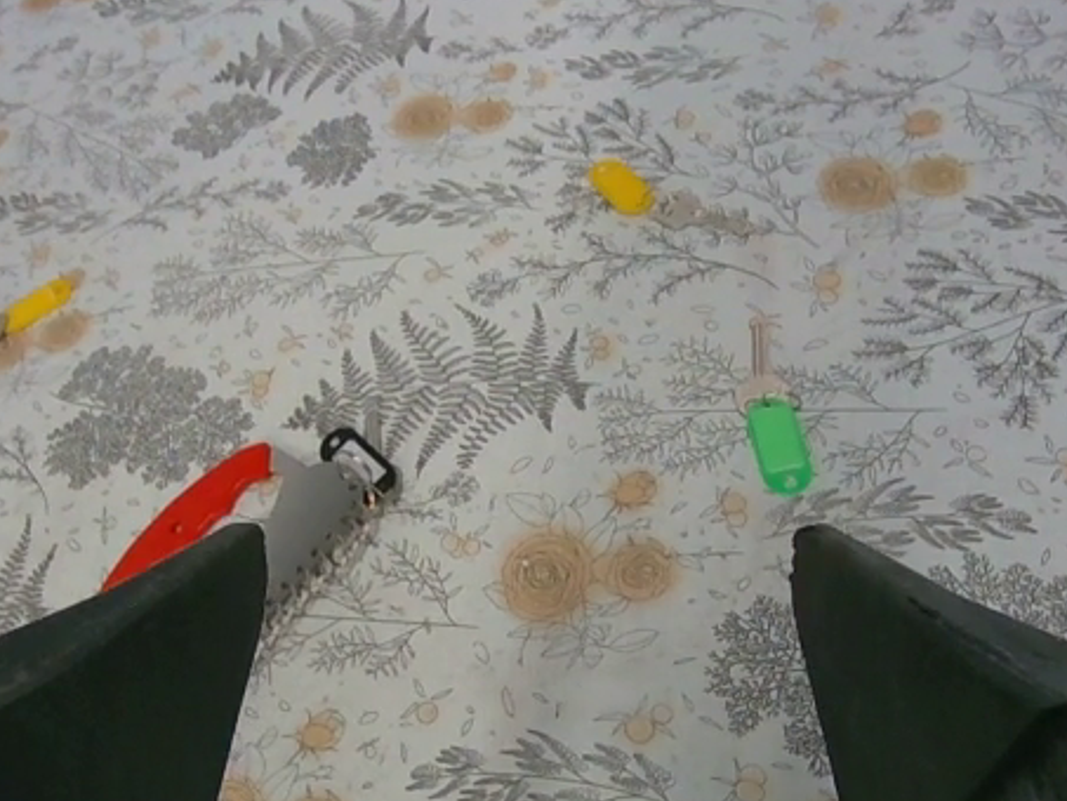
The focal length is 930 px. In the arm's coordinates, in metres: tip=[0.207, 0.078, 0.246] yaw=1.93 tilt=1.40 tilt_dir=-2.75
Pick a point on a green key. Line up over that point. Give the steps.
Green key: at (776, 434)
Where the gripper would land: (655, 787)
Gap right in the picture ≈ 0.064 m
Gap up in the picture ≈ 0.148 m
Picture right, in the arm's axes = (cos(yaw), sin(yaw)) = (cos(1.93), sin(1.93)) = (-0.352, 0.936)
Picture up, in the arm's axes = (-sin(yaw), cos(yaw)) = (-0.936, -0.352)
Move = gap right · picture right + gap up · picture up = 0.064 · (-0.352, 0.936) + 0.148 · (-0.936, -0.352) = (-0.161, 0.008) m
Goal = tip + move = (0.207, 0.078) + (-0.161, 0.008) = (0.046, 0.086) m
Length of the move = √((-0.161)² + 0.008²) = 0.161 m
Lined up already (within 0.02 m)? 0.161 ≥ 0.02, so no
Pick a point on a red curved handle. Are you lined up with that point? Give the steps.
Red curved handle: at (206, 502)
Where the gripper would land: (655, 787)
Gap right in the picture ≈ -0.210 m
Gap up in the picture ≈ 0.138 m
Picture right, in the arm's axes = (cos(yaw), sin(yaw)) = (cos(1.93), sin(1.93)) = (-0.352, 0.936)
Picture up, in the arm's axes = (-sin(yaw), cos(yaw)) = (-0.936, -0.352)
Move = gap right · picture right + gap up · picture up = -0.210 · (-0.352, 0.936) + 0.138 · (-0.936, -0.352) = (-0.055, -0.245) m
Goal = tip + move = (0.207, 0.078) + (-0.055, -0.245) = (0.152, -0.167) m
Length of the move = √((-0.055)² + (-0.245)²) = 0.251 m
Lined up (within 0.02 m)? 0.251 ≥ 0.02, so no
